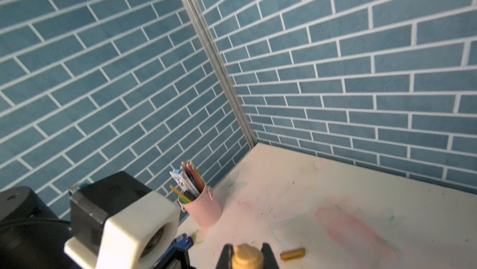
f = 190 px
gripper-frame vertical shift to the loose golden-brown tube cap @ (293,254) = down 12.6 in
the loose golden-brown tube cap @ (293,254) left-right offset = right 4.4 in
the loose golden-brown tube cap @ (293,254) range from camera = 17.2 in
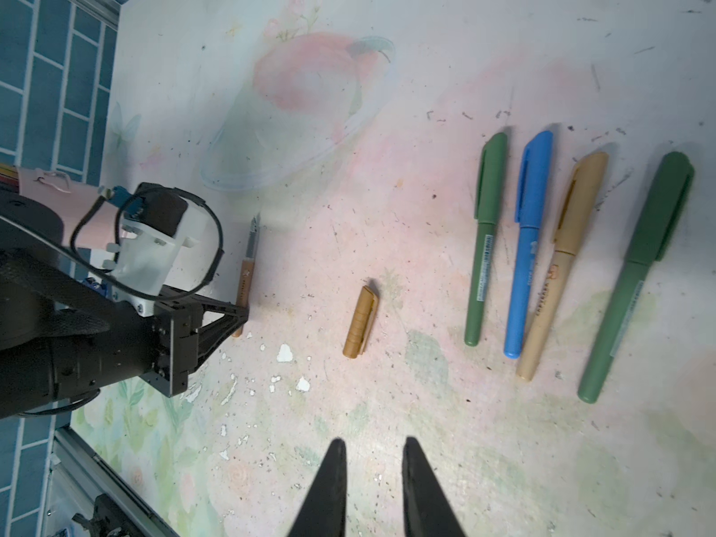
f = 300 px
the loose golden-brown pen cap left-right offset = left 0.3 in
the loose golden-brown pen cap range from camera = 10.0 in
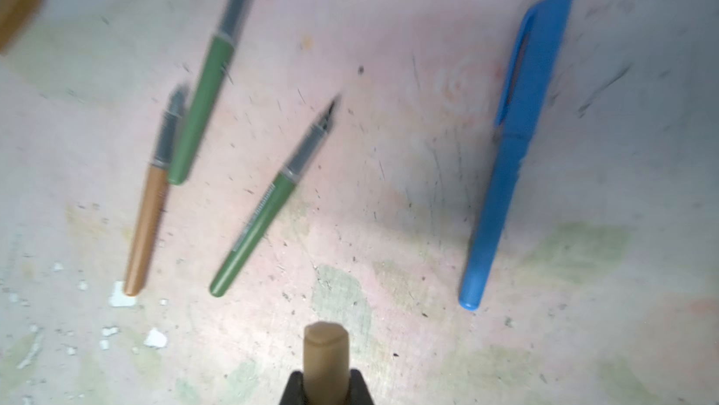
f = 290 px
the golden-brown cap @ (325,351) range from camera = 3.3 in
